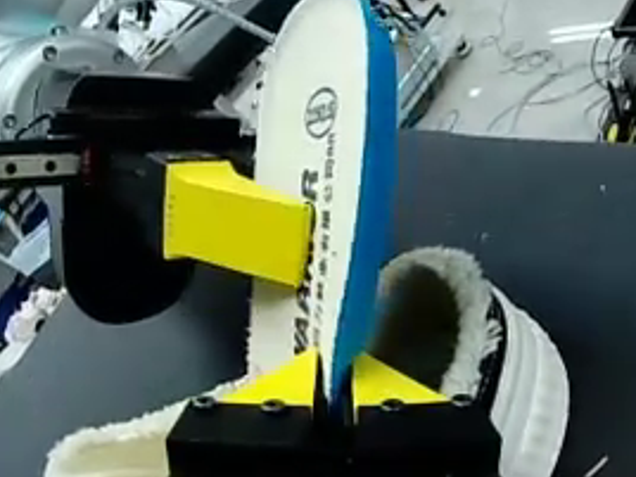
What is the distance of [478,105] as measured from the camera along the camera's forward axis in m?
1.63

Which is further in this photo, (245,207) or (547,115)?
(547,115)

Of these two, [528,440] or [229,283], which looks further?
[229,283]

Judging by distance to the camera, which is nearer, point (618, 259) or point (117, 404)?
point (618, 259)

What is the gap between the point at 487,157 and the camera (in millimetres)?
237

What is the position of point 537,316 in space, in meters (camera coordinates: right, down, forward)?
(0.078, 0.030, 0.166)

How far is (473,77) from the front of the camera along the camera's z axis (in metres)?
1.76

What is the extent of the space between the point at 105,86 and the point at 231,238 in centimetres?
10.1

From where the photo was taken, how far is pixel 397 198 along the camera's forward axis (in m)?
0.27

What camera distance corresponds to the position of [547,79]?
1.47 m

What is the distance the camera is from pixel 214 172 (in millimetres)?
135

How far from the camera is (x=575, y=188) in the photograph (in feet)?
0.61

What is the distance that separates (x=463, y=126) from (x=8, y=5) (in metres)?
1.54

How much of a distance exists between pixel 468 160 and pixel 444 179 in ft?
0.05

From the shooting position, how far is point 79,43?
244mm

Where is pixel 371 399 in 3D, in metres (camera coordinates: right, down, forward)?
(0.010, 0.031, 0.092)

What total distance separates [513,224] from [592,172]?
41 millimetres

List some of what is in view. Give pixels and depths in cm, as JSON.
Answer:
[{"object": "upright insole", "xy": [328, 162], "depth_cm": 10.7}]
